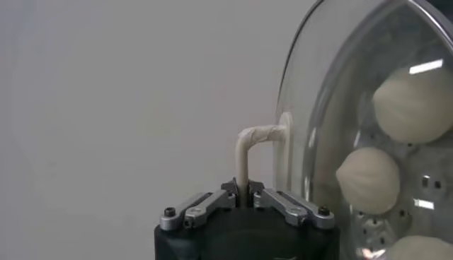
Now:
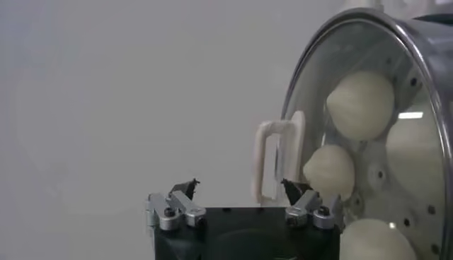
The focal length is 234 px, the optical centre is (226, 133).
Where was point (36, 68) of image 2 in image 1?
[54, 53]
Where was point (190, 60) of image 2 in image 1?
[211, 51]
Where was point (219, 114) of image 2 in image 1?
[239, 110]
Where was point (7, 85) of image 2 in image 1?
[25, 70]
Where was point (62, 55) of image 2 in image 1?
[81, 41]
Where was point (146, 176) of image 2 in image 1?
[160, 171]
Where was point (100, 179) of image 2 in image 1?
[112, 171]
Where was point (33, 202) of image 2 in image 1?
[44, 190]
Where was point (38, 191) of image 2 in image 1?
[49, 179]
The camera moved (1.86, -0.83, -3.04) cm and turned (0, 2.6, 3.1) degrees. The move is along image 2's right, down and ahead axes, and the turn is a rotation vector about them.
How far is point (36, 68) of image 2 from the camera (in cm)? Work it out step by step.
In image 1: (54, 53)
Lens distortion: small
Without the rotation = (54, 53) rotated by (0, -2.6, -3.1) degrees = (33, 60)
Parallax in y = 60 − 68 = -8 px, too small to triangulate
Depth ≈ 52.7 cm
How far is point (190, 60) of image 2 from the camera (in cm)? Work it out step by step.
In image 1: (211, 51)
Lens distortion: small
Without the rotation = (211, 51) rotated by (0, -2.6, -3.1) degrees = (196, 52)
Parallax in y = 52 − 60 = -8 px, too small to triangulate
Depth ≈ 57.7 cm
